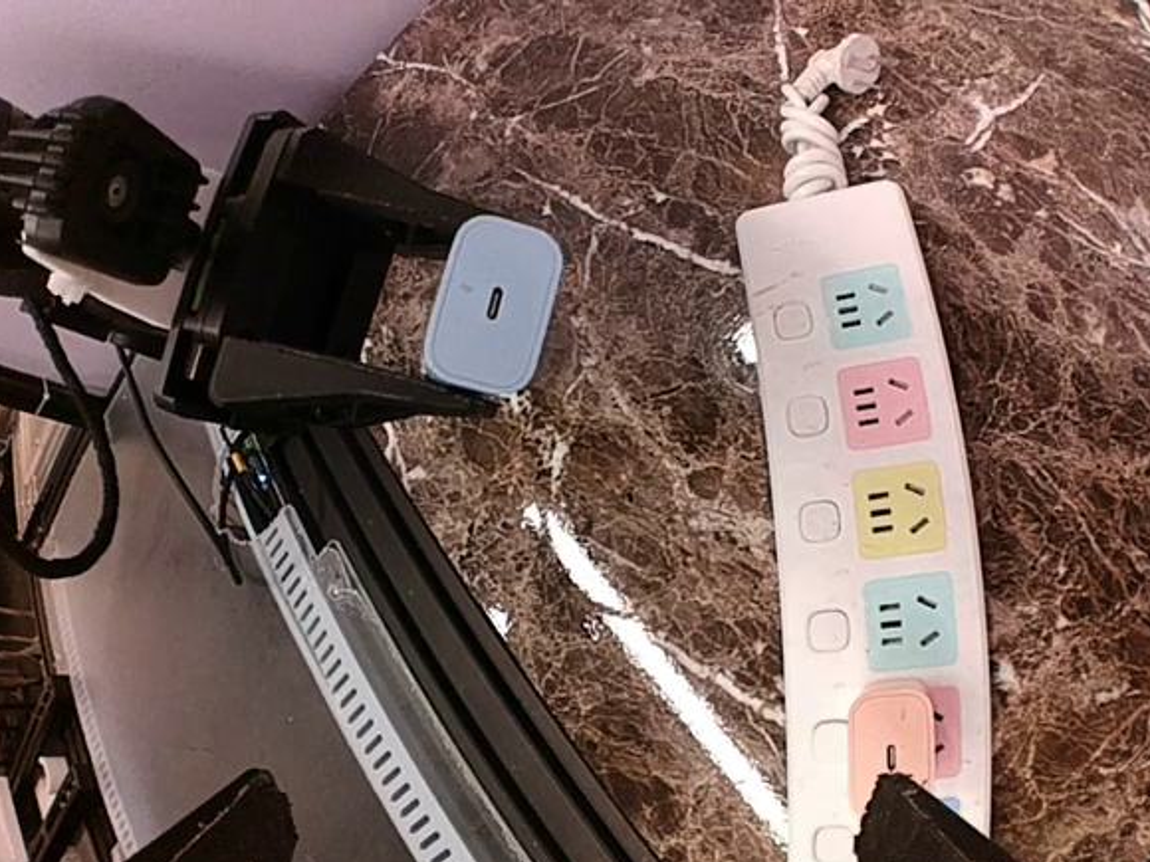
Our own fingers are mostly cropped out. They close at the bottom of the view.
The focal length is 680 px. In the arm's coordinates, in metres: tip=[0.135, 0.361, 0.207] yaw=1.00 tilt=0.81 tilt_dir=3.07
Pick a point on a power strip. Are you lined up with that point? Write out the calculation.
Power strip: at (883, 619)
Going straight down, the gripper lands at: (782, 707)
Gap right in the picture ≈ 0.039 m
Gap up in the picture ≈ 0.031 m
Picture right, in the arm's axes = (cos(yaw), sin(yaw)) = (cos(1.00), sin(1.00)) = (0.540, 0.841)
Picture up, in the arm's axes = (-sin(yaw), cos(yaw)) = (-0.841, 0.540)
Move = gap right * picture right + gap up * picture up = 0.039 * (0.540, 0.841) + 0.031 * (-0.841, 0.540) = (-0.005, 0.050) m
New position = tip + move = (0.135, 0.361) + (-0.005, 0.050) = (0.130, 0.411) m
Length of the move = sqrt((-0.005)^2 + 0.050^2) = 0.050 m
Lined up (within 0.02 m)? 0.050 >= 0.02, so no
